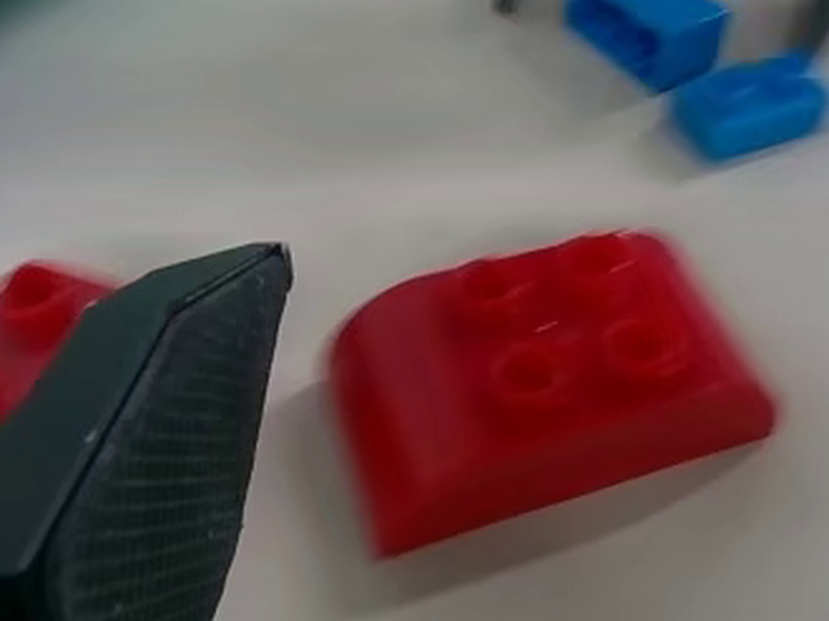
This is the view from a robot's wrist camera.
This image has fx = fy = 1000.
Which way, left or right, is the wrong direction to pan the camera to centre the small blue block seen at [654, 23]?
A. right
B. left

B. left

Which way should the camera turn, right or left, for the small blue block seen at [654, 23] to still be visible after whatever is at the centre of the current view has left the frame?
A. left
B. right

B. right

